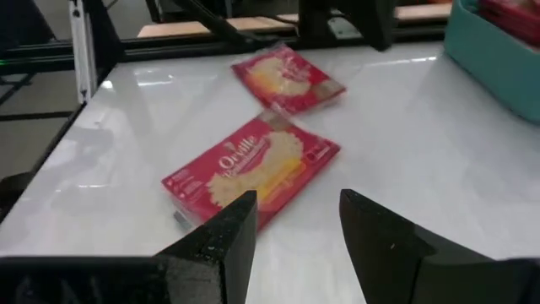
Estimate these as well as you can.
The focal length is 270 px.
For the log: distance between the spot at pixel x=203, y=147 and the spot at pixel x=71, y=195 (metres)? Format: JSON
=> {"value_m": 0.14}
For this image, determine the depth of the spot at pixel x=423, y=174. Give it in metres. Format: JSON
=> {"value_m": 0.27}
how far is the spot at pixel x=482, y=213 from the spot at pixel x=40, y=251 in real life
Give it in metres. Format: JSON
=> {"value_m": 0.39}
